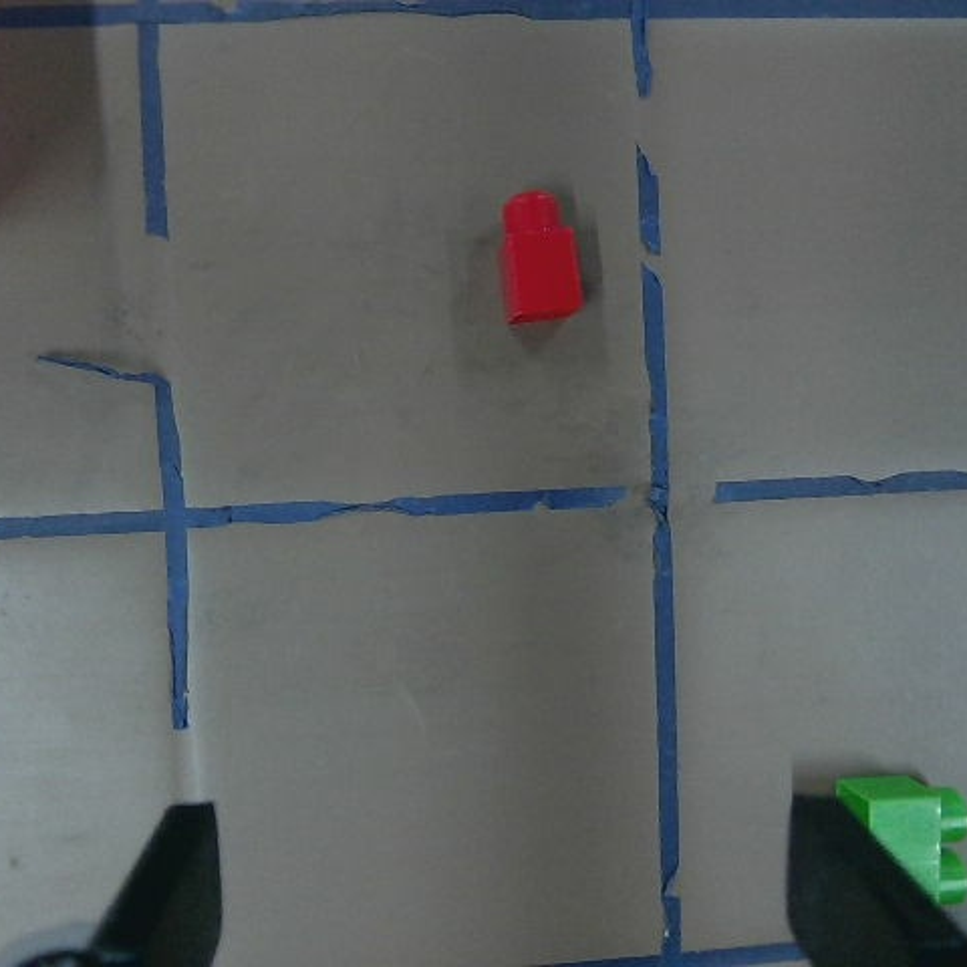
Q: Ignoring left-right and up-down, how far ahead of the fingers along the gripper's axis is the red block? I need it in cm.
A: 28.3 cm.
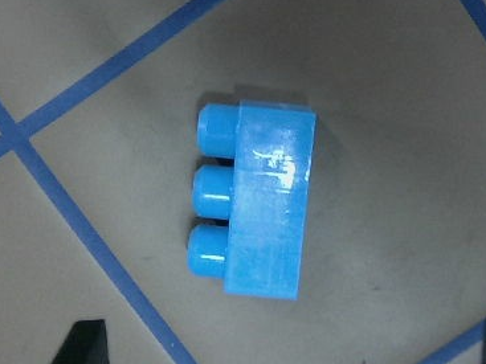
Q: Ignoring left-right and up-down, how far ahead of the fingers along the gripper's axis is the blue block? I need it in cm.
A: 14.2 cm.
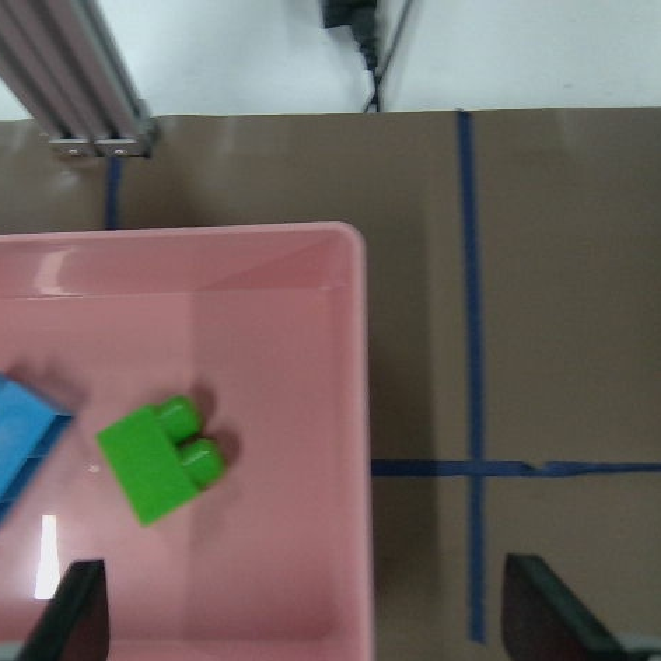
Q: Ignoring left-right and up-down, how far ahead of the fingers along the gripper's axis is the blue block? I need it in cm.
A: 22.9 cm.
